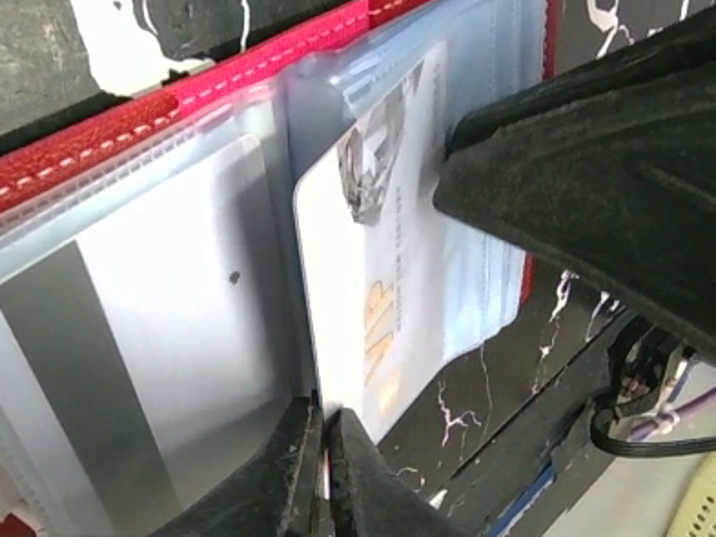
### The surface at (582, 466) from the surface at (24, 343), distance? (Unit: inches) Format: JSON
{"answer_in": 13}

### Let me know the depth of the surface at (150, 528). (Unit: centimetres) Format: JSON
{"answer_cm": 12}

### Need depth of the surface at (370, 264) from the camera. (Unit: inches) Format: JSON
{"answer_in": 5}

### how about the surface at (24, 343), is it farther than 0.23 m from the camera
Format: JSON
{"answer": false}

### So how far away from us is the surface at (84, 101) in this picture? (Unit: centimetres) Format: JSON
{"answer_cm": 10}

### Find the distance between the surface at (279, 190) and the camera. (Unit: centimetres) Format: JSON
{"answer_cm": 12}

